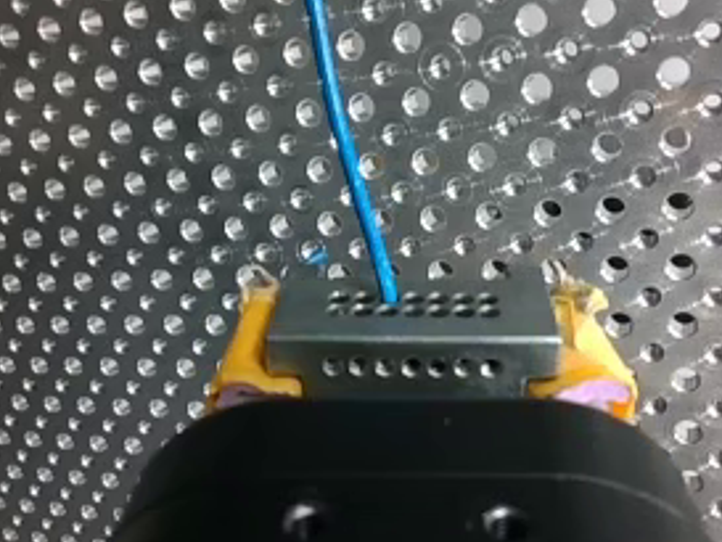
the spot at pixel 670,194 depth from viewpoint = 240 millimetres
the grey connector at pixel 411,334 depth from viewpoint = 112 millimetres
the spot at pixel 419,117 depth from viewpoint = 262 millimetres
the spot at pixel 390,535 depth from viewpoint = 72 millimetres
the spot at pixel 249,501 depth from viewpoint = 77 millimetres
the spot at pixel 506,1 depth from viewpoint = 238 millimetres
